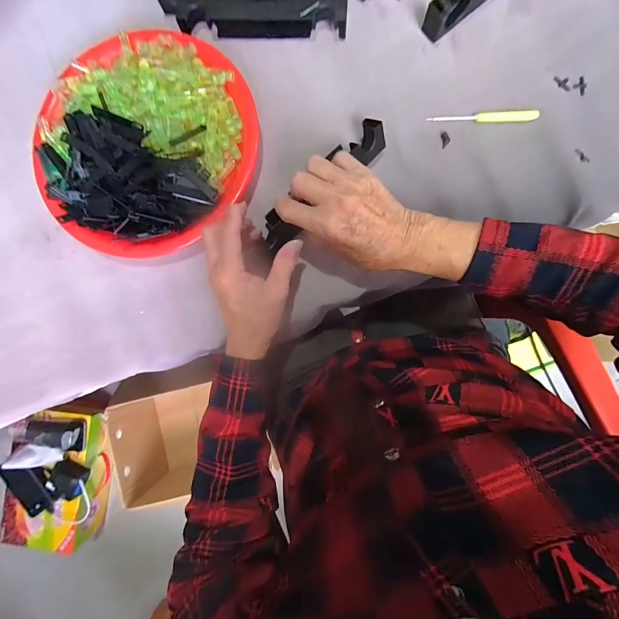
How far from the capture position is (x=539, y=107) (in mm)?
328

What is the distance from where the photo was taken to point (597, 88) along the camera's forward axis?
321mm

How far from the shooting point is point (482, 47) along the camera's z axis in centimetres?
33.9

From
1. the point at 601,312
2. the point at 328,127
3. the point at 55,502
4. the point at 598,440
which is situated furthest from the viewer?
the point at 55,502

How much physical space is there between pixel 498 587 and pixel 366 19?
0.523 m

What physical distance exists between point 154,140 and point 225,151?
0.075 m

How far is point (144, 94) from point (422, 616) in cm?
48.1

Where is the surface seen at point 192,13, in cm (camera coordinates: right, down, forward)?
(-13.4, -34.0, 34.1)

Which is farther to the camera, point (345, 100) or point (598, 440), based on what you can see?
point (345, 100)

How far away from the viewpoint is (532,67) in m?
0.330

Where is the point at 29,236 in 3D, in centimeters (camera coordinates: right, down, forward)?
(-35.0, -9.1, 37.1)

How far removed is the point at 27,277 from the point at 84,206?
0.133 meters

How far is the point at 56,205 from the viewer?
0.339 metres

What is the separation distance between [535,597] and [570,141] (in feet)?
1.329

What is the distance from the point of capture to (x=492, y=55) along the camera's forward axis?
0.336 metres

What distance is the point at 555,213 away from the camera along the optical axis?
315 millimetres

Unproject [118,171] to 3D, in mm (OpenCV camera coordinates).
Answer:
(-196, -142, 305)

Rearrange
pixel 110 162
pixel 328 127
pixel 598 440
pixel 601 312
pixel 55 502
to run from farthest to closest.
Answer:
pixel 55 502, pixel 328 127, pixel 110 162, pixel 601 312, pixel 598 440

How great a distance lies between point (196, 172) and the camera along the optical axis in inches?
13.02

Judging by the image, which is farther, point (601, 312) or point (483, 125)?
point (483, 125)

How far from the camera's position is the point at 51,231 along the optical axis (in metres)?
0.370

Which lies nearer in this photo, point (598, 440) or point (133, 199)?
point (598, 440)

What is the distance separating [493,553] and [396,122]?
388 mm
